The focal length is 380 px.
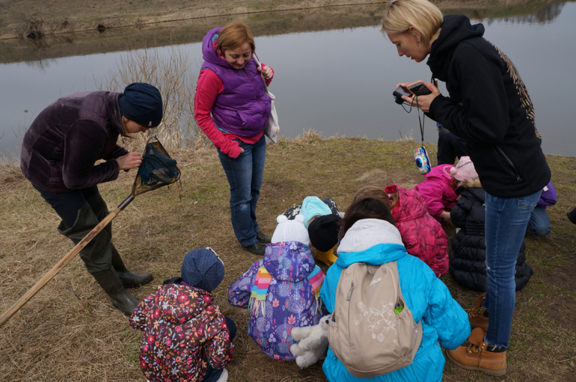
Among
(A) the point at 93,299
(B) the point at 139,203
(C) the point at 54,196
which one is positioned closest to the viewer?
(C) the point at 54,196

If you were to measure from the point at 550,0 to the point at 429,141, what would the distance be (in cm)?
1535

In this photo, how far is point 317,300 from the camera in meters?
1.98

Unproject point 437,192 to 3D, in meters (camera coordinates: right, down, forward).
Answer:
(1.16, 0.01, 2.91)

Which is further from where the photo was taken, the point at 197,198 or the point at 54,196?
the point at 197,198

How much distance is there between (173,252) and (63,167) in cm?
137

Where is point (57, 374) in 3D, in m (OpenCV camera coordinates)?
(-1.30, 1.04, 2.12)

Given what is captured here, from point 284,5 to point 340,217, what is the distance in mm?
22021

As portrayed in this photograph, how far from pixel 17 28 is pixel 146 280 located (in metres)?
25.5

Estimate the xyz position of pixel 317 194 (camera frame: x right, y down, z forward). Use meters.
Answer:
(0.32, 0.04, 4.09)

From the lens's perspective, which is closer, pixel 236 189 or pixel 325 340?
pixel 325 340

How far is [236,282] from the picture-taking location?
212 centimetres

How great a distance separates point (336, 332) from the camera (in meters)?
1.49

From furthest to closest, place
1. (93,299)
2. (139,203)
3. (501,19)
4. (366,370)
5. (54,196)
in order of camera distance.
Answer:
(501,19) > (139,203) > (93,299) > (54,196) > (366,370)

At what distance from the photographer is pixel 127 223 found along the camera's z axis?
12.2ft

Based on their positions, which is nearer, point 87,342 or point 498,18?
point 87,342

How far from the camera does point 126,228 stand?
361 centimetres

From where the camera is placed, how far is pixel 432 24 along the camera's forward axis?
5.01ft

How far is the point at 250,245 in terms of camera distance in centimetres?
308

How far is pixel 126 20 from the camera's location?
2117 centimetres

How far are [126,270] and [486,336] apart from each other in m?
2.39

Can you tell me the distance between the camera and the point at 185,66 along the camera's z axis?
23.3 feet

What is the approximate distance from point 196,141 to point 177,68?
1412 millimetres
